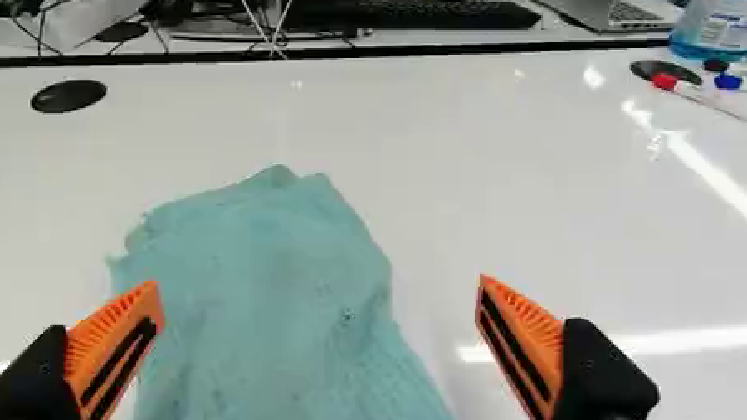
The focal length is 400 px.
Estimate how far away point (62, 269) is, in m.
0.286
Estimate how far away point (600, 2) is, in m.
0.649
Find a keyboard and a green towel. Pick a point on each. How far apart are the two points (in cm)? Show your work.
Keyboard: pixel (314, 12), depth ≈ 65.8 cm
Green towel: pixel (292, 419), depth ≈ 20.1 cm
Offset across the image ≈ 42.8 cm
Depth offset = 65.8 − 20.1 = 45.7 cm
Total distance = √(offset across the image² + depth offset²) = √(42.8² + 45.7²) = 62.6 cm
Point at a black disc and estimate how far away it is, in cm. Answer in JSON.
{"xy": [63, 97], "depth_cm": 50.7}
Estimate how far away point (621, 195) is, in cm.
36.5
